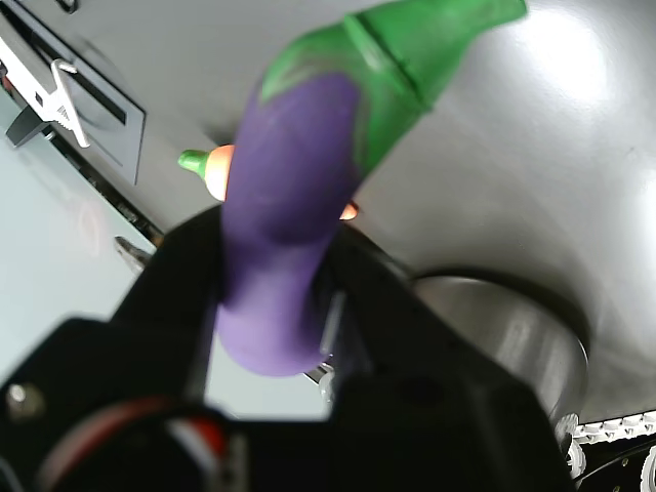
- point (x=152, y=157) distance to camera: 429 mm.
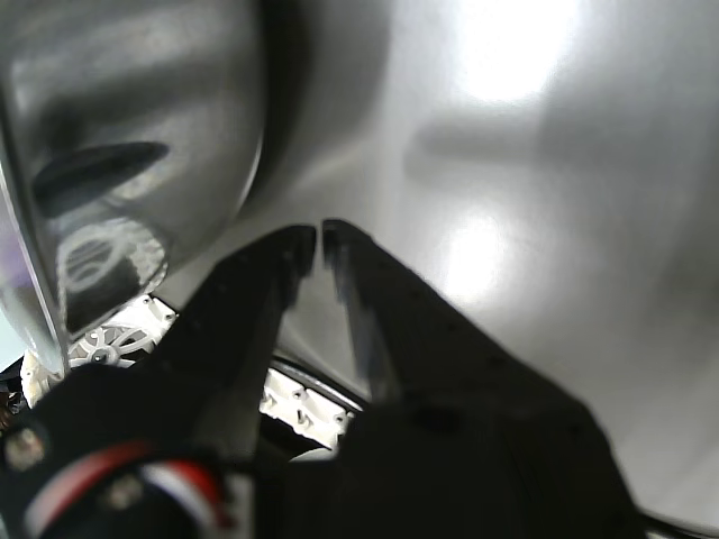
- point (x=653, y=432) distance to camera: 133 mm.
